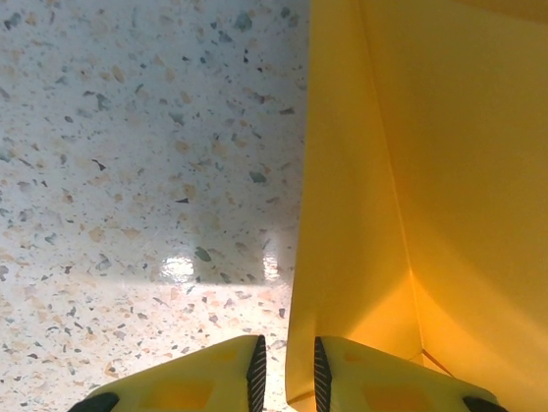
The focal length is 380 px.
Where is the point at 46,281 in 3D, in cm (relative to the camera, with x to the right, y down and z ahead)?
(-6.3, 2.1, 10.7)

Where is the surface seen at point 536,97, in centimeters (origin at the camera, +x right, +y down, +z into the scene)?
(5.5, -2.2, 7.7)

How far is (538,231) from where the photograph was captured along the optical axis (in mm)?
82

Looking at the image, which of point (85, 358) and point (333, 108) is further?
point (85, 358)

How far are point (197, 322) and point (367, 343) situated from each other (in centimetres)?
5.0

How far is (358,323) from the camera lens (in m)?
0.103

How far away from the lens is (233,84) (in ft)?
0.289

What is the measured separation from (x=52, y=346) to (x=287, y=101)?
0.100 meters

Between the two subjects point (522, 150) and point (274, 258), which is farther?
point (274, 258)

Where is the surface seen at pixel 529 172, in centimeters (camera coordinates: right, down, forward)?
(5.6, -0.7, 8.1)

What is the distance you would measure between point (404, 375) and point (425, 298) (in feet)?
0.133

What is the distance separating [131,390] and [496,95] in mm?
91

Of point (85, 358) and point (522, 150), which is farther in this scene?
point (85, 358)

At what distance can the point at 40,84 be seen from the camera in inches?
3.43

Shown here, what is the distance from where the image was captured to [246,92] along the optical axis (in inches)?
3.50

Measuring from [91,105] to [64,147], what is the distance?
13mm

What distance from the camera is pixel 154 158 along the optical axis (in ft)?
0.309

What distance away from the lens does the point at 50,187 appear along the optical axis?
96mm

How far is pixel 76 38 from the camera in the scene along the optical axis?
0.084 metres

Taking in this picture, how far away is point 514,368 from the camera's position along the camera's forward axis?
9.3cm
